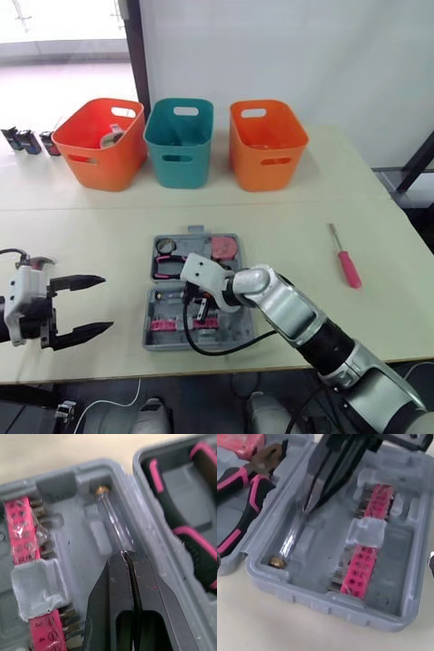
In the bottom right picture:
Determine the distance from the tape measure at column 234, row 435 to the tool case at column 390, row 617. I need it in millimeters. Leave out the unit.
240
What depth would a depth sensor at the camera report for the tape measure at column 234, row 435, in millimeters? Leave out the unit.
314
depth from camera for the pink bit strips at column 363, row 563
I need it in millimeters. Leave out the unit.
223
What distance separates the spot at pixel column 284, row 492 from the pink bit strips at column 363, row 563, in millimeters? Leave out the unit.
92
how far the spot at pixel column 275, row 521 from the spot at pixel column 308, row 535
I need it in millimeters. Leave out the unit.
28
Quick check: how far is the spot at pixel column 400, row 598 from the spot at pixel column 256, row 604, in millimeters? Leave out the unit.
99
